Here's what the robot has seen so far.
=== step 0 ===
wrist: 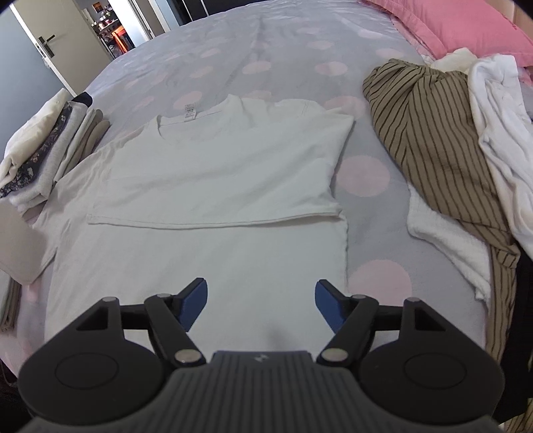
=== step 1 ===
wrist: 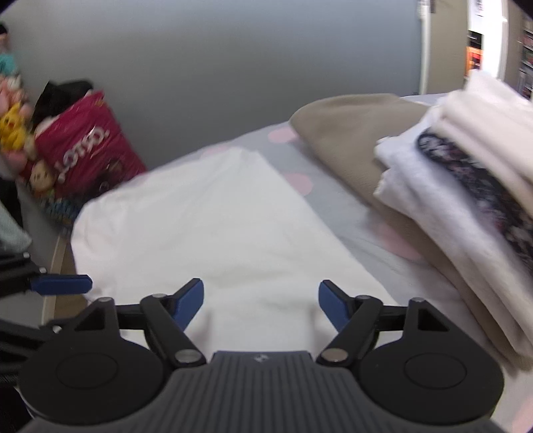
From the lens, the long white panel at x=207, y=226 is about 27.5 cm away.
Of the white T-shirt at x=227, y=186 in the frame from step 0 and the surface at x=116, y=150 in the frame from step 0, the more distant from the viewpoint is the surface at x=116, y=150 in the frame from step 0.
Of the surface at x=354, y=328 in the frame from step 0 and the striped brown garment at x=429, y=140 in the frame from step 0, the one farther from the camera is the striped brown garment at x=429, y=140 in the frame from step 0.
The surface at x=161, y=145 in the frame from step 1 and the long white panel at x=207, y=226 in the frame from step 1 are 111.4 cm apart.
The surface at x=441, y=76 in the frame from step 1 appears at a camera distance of 119.8 cm.
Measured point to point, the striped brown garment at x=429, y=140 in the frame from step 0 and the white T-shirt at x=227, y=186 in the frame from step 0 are 28.4 cm apart.
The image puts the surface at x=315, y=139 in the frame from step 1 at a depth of 37.5 cm.
